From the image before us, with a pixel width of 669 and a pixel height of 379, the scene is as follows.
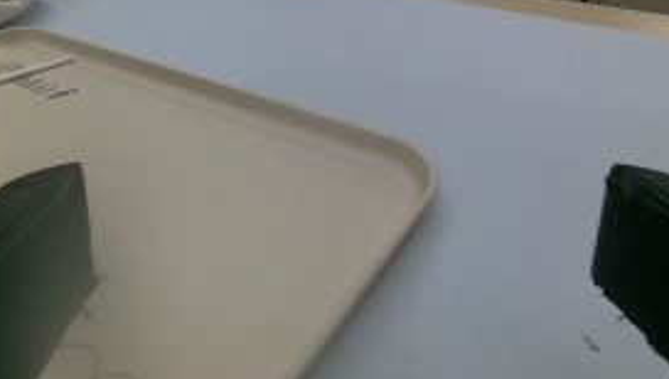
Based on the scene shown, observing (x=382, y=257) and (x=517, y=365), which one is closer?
(x=517, y=365)

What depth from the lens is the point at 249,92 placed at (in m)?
0.31

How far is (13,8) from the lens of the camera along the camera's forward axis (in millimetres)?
416

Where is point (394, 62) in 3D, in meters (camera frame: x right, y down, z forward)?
(0.041, -0.086, 0.360)

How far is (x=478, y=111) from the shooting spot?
1.019 ft

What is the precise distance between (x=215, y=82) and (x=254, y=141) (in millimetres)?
58

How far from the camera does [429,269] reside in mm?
221

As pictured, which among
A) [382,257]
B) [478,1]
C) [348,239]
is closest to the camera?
[382,257]

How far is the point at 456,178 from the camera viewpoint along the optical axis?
26.6 centimetres

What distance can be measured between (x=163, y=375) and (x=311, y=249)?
0.07 m

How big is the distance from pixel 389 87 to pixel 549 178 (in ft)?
0.38

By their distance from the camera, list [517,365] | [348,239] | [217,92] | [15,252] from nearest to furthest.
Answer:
[15,252], [517,365], [348,239], [217,92]

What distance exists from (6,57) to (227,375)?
330mm

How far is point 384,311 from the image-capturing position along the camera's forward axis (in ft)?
0.67

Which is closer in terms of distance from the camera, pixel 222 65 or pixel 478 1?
pixel 222 65

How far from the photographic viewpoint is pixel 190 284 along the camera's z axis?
0.695ft

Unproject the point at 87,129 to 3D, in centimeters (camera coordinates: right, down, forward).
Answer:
(-14.4, -3.5, 29.9)

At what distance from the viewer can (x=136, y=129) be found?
29.8 cm

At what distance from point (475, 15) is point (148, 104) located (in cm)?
26.3

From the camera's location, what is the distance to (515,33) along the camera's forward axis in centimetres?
39.3

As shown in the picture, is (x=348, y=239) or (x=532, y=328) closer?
(x=532, y=328)

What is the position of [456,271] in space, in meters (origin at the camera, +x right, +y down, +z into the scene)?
(0.048, 0.032, 0.220)

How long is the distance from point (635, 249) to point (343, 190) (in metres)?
0.17
